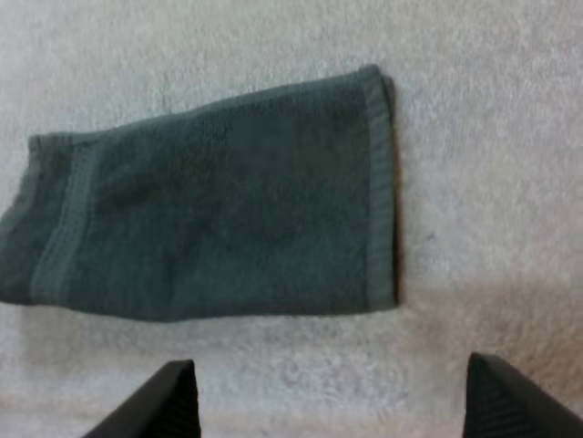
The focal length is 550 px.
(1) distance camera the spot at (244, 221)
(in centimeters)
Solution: 31.9cm
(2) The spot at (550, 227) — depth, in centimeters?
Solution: 25.8cm
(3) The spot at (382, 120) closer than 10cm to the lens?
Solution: No
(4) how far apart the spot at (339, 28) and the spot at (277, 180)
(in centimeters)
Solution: 9.4cm
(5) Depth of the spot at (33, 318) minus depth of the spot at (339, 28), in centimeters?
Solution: 7.8cm
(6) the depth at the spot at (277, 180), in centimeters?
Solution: 31.4cm
